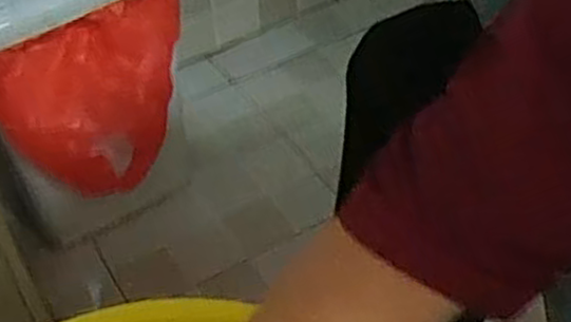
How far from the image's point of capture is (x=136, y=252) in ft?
3.254

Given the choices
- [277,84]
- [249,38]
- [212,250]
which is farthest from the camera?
[249,38]

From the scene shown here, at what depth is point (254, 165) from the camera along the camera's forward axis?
3.511 ft

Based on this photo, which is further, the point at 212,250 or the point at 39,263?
the point at 212,250

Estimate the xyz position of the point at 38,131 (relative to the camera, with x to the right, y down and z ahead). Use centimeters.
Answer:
(-26.2, -3.1, 81.1)

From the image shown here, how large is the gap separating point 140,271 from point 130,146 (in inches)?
7.49

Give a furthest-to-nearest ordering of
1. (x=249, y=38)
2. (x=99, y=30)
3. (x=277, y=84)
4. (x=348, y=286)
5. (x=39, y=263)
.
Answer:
(x=249, y=38), (x=277, y=84), (x=39, y=263), (x=99, y=30), (x=348, y=286)

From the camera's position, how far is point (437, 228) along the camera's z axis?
0.360m

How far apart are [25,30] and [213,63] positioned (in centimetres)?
56.0

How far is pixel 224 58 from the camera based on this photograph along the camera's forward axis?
1292mm

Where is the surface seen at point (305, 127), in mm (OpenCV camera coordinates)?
(28, -47, 1112)

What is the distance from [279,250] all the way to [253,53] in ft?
1.488

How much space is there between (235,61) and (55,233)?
48.9cm

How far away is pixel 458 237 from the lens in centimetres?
35.8

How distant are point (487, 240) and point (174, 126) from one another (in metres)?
0.742

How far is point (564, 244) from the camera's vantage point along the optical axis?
0.349m

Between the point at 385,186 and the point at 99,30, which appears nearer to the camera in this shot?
the point at 385,186

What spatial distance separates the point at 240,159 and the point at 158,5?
0.992 feet

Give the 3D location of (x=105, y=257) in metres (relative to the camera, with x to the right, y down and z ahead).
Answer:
(-0.231, 0.123, 0.973)

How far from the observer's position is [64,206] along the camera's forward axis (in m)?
0.942

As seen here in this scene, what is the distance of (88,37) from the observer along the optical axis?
30.54 inches

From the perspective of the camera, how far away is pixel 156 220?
1.007 m

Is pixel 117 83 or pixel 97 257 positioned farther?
pixel 97 257
